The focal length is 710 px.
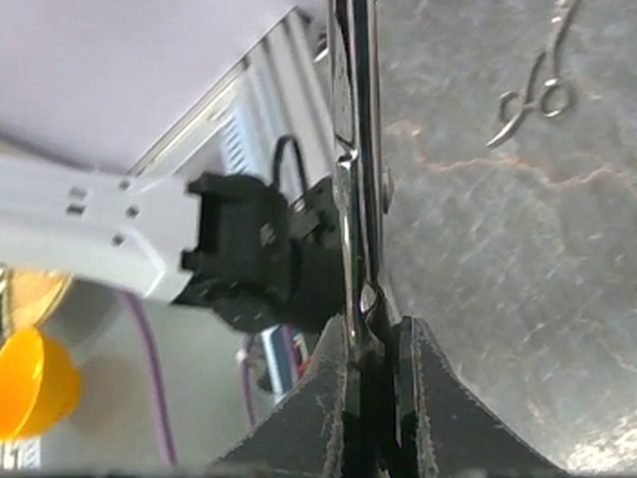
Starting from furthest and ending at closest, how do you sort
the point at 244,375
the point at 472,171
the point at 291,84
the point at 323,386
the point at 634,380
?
the point at 291,84
the point at 244,375
the point at 472,171
the point at 634,380
the point at 323,386

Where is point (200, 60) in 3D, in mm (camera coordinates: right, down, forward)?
(-117, -180, 734)

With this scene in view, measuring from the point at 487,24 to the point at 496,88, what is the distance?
0.192ft

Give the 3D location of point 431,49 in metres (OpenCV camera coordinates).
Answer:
(0.090, -0.150, 0.557)

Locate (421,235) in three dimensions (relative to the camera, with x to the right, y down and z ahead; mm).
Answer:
(75, -3, 507)

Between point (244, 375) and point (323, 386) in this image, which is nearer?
point (323, 386)

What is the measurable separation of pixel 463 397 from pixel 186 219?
338 millimetres

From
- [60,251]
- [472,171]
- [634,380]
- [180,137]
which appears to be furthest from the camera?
[180,137]

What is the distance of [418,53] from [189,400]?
13.94 inches

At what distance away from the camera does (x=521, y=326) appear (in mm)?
428

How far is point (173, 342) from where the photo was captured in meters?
0.677

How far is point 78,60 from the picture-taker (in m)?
0.703

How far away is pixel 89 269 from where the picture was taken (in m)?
0.412

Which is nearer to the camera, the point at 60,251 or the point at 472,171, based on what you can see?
the point at 60,251

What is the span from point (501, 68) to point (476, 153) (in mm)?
66

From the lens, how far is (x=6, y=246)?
1.275 feet

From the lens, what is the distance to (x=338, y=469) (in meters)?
0.078

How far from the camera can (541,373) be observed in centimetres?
40.9

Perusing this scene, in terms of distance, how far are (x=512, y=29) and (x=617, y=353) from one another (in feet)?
0.819

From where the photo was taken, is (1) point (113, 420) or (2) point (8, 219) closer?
(2) point (8, 219)

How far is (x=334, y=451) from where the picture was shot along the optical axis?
0.270ft

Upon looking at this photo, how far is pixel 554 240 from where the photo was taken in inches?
16.88

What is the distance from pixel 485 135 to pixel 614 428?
21.8cm
